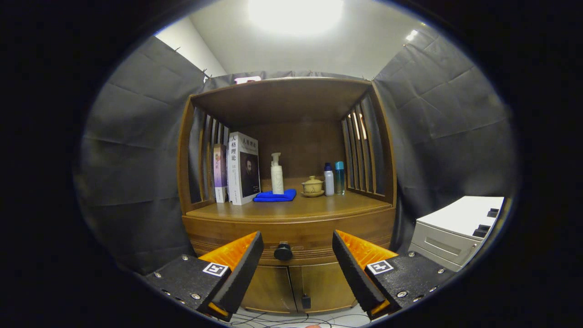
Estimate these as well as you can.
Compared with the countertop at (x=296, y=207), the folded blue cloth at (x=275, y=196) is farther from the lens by 10 cm.
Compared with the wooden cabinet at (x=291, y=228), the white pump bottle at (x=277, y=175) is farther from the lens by 26 cm.
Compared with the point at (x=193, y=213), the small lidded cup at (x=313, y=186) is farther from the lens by 22 cm.
